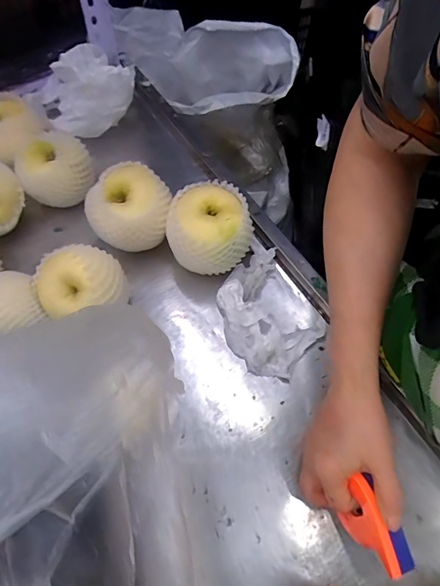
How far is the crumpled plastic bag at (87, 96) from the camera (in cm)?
60.3
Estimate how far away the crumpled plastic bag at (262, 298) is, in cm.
48.8
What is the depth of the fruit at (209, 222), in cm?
50.5
